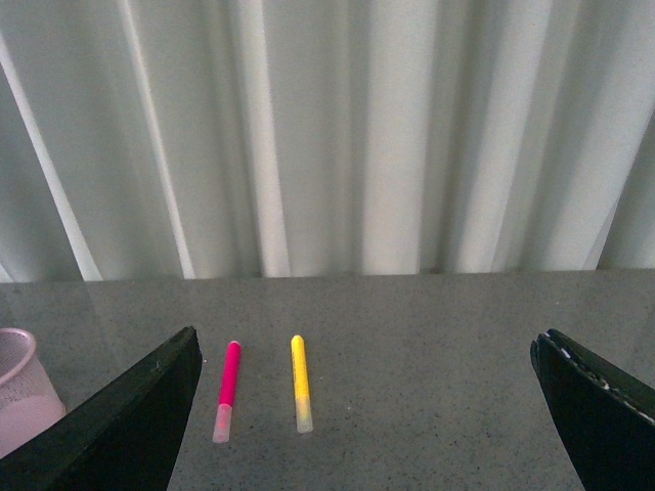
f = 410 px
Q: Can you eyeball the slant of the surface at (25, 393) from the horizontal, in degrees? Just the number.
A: 79
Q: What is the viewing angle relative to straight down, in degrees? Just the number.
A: 62
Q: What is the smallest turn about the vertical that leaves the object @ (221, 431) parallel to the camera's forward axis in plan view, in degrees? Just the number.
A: 4
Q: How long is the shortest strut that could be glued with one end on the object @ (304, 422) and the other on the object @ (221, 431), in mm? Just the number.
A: 63
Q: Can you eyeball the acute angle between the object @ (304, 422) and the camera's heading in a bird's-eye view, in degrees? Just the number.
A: 7
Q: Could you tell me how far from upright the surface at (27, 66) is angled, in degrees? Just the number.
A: 4
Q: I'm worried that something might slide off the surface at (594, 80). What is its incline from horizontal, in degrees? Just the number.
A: 88
